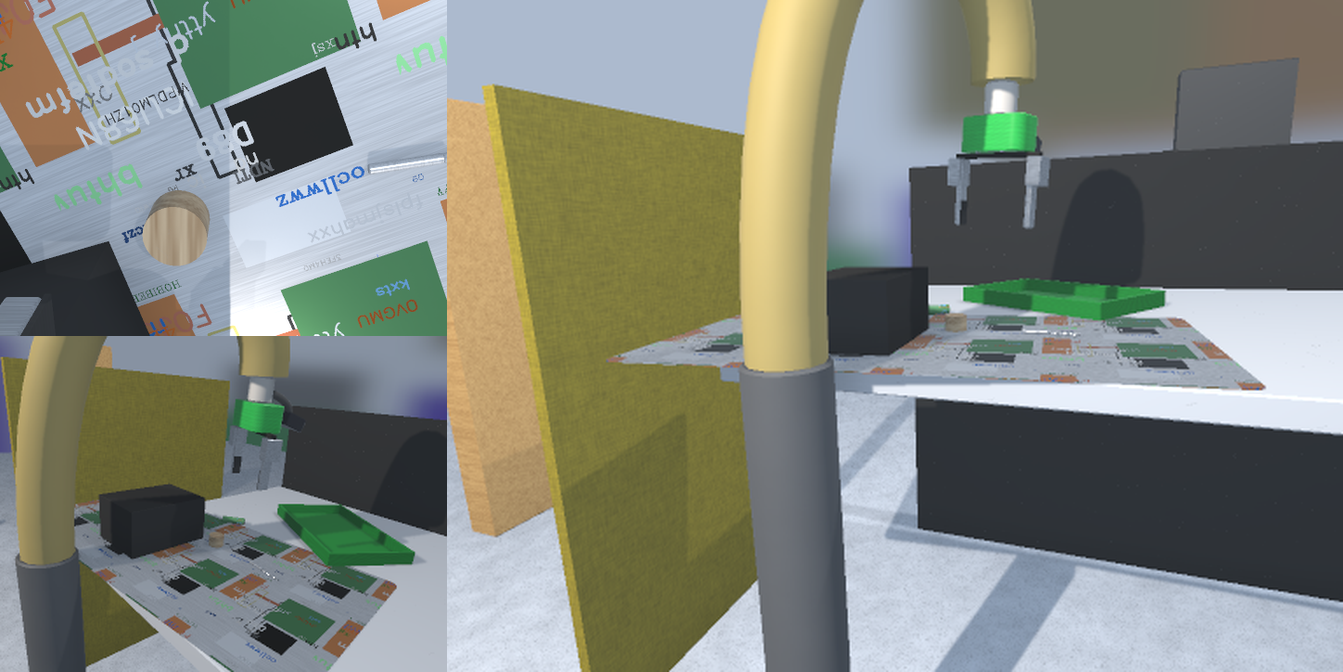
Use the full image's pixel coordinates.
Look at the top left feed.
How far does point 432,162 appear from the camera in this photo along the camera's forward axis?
232 mm

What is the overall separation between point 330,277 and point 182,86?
0.116 metres

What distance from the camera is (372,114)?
231mm

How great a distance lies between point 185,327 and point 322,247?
0.271 ft

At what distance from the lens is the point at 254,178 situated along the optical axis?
0.795ft

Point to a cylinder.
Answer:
(176,229)

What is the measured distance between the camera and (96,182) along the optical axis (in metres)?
0.246

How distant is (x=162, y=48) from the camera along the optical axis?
22.5cm

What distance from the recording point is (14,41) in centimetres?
22.7

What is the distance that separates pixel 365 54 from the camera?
223 millimetres

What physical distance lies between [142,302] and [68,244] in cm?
4.8

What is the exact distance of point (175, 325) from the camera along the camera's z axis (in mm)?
269

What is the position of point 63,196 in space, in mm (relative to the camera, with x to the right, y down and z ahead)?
(-76, 13, 249)

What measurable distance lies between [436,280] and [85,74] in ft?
0.624

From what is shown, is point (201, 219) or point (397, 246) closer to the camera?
point (201, 219)

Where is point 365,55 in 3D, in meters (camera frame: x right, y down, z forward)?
(0.059, -0.047, 0.224)
